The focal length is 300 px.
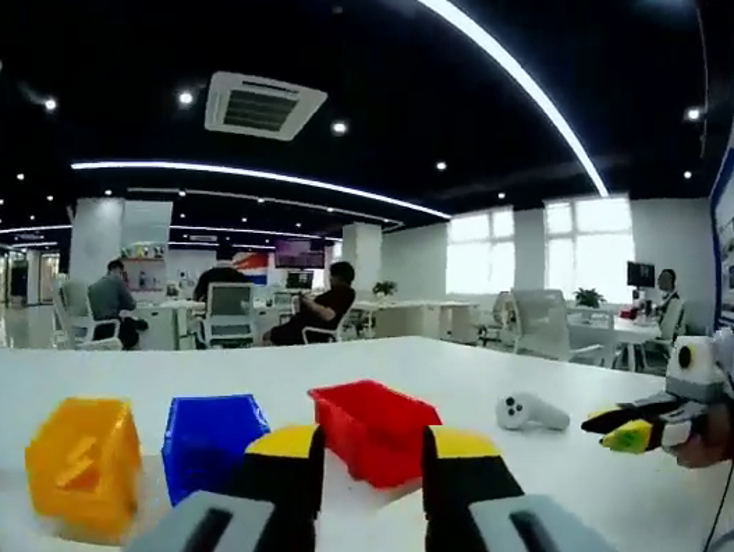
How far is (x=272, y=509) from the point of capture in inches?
2.05

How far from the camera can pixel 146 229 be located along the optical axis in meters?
2.965

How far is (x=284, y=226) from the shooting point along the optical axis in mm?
4621

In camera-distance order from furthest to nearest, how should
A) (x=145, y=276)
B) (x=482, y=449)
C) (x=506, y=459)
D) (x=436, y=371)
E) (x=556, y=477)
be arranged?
(x=145, y=276) > (x=436, y=371) > (x=506, y=459) > (x=556, y=477) > (x=482, y=449)

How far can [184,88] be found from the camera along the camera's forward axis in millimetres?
1754

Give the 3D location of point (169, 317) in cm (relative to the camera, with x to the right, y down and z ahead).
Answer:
(-205.8, 40.2, 256.9)

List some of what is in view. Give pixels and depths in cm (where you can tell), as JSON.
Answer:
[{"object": "white worktop", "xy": [482, 367], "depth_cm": 78.4}, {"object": "blue bin", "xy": [213, 442]}, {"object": "red bin", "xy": [372, 425]}, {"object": "yellow bin", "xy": [87, 466]}, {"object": "white handheld controller", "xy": [532, 413], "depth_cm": 39.3}]

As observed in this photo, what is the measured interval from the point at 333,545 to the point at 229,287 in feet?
8.230

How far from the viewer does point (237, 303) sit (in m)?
2.421

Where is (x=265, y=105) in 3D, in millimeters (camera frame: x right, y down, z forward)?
(-828, -1421, 2053)

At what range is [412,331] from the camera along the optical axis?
374.3cm

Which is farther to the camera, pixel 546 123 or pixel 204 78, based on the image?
pixel 546 123

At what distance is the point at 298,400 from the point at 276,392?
2.63 inches

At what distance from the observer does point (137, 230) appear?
289.1cm

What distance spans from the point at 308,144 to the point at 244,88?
1.184 m

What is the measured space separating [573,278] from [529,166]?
61.42 inches

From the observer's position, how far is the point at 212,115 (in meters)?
2.070

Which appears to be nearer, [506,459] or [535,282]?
[506,459]
